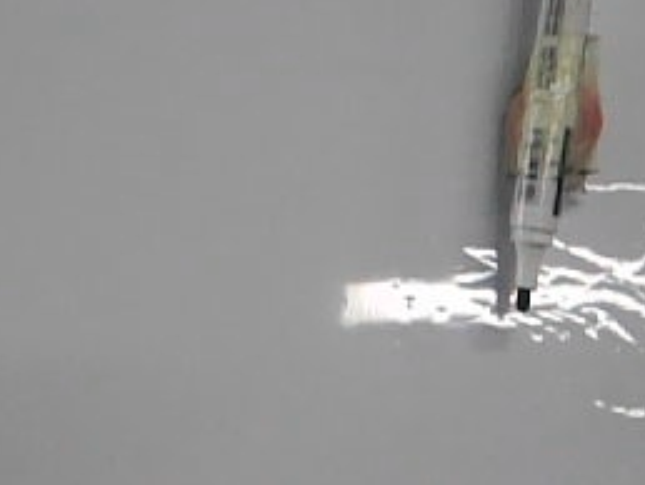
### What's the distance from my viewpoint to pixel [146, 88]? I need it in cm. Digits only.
39.9

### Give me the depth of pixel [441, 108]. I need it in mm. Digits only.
403

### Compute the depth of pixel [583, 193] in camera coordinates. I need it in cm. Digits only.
39.9

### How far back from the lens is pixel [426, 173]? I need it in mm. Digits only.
401

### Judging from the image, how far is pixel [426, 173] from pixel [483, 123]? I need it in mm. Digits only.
25

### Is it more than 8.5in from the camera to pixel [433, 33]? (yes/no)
Yes

